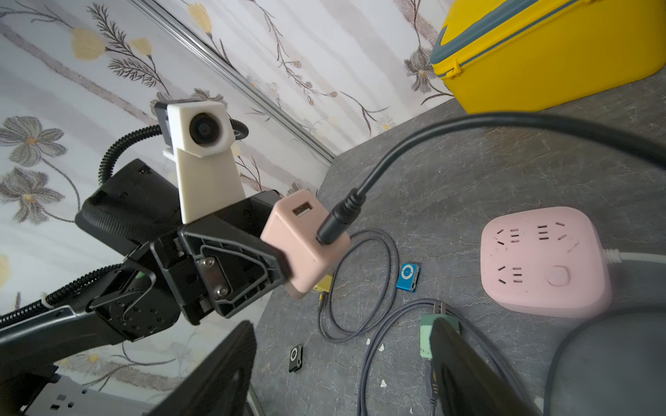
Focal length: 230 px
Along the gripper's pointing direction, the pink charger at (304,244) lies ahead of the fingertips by 3.4 centimeters.
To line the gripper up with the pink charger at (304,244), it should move 1.8 centimeters left and 1.7 centimeters up.
